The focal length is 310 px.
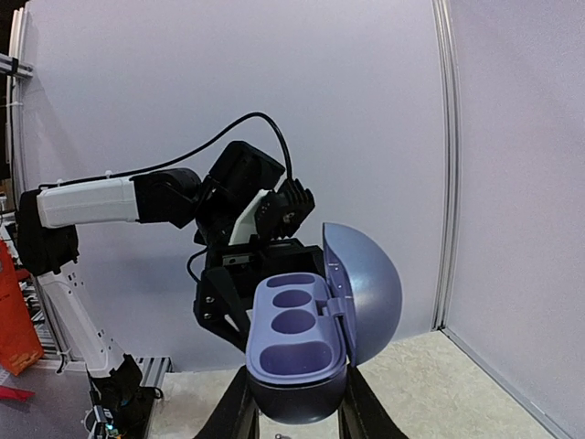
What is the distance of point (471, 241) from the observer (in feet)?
2.17

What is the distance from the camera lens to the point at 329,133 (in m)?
0.64

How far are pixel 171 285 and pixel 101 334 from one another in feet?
0.78

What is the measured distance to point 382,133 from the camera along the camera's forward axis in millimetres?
655

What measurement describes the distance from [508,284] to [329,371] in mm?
651

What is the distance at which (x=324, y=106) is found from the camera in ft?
2.04

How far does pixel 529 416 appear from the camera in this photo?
1.270ft

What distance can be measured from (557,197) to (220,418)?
0.59 m

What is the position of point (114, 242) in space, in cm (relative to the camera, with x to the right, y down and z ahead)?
(-39.4, 5.3, 60.8)

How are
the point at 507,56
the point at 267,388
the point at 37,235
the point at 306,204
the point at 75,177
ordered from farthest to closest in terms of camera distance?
the point at 75,177, the point at 507,56, the point at 37,235, the point at 306,204, the point at 267,388

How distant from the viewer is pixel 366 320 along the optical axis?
0.08 m

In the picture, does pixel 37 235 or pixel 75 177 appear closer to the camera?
pixel 37 235

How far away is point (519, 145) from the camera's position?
483mm

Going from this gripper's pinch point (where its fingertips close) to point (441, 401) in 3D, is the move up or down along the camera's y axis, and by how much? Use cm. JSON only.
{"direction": "down", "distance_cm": 30.7}

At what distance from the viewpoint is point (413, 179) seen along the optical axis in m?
0.69

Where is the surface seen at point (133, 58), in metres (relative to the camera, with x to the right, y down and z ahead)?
(-0.332, -0.333, 0.531)

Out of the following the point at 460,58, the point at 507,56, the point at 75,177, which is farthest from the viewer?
the point at 460,58

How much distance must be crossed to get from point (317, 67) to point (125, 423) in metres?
0.79

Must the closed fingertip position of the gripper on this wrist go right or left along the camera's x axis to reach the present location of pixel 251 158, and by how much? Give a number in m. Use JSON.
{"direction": "left", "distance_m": 0.045}

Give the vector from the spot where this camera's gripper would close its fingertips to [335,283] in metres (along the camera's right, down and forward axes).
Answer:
(0.012, -0.032, 0.005)

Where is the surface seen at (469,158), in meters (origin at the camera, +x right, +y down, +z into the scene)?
(0.410, -0.139, 0.641)

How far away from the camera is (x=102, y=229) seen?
1.964ft

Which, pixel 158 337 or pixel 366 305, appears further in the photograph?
pixel 158 337

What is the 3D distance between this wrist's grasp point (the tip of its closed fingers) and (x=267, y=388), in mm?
29

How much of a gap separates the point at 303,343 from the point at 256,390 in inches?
0.70

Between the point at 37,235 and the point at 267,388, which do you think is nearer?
the point at 267,388

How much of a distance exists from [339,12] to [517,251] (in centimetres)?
62.8
